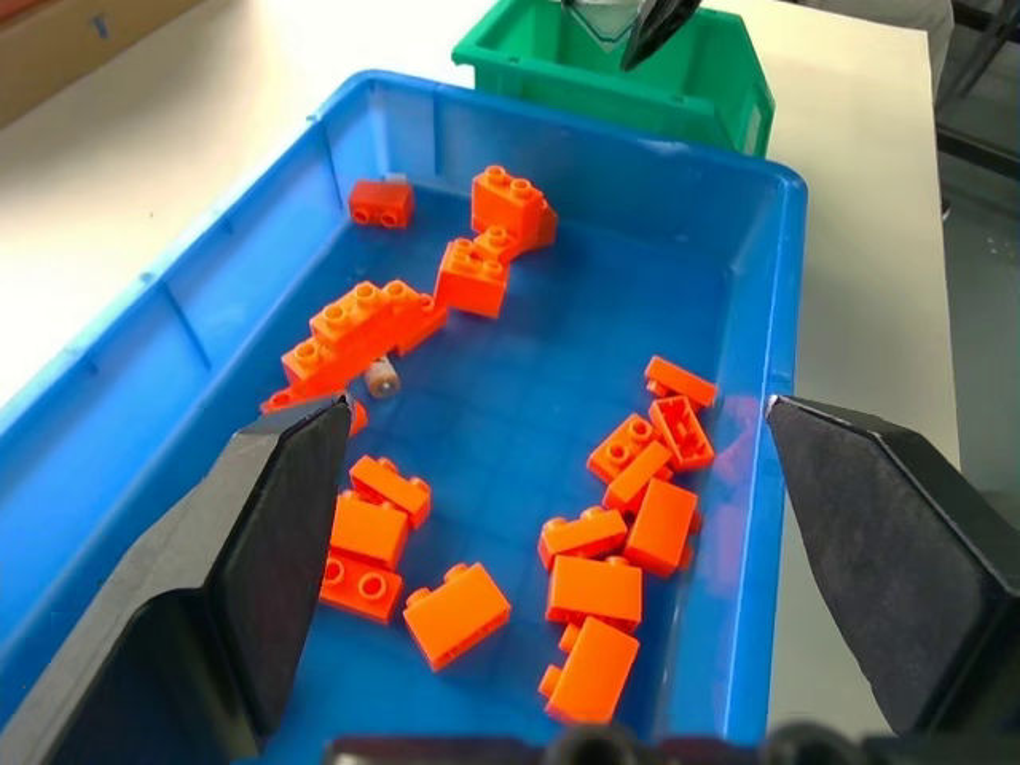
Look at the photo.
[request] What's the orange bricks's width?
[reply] Something like 0.017 m.
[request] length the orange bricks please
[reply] Probably 0.030 m.
